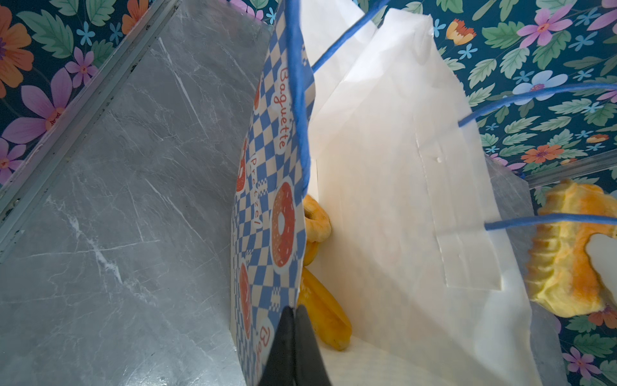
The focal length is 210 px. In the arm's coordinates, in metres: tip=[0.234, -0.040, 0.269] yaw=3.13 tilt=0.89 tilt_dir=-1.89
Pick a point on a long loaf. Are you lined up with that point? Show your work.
Long loaf: pixel (323, 317)
Where the gripper would land if lowered straight down: (234, 295)
Error right in the picture ≈ 0.093 m
Error up in the picture ≈ -0.021 m
Picture right, in the arm's axes = (cos(yaw), sin(yaw)) = (cos(3.13), sin(3.13)) = (-1.000, 0.012)
Picture up, in the arm's axes = (-sin(yaw), cos(yaw)) = (-0.012, -1.000)
Move = error right × picture right + error up × picture up = 0.093 × (-1.000, 0.012) + (-0.021) × (-0.012, -1.000) = (-0.093, 0.022) m
New position = tip + move = (0.234, -0.040) + (-0.093, 0.022) = (0.141, -0.018) m
Length of the move = √((-0.093)² + 0.022²) = 0.096 m
Lined up (within 0.02 m)? 0.096 ≥ 0.02, so no
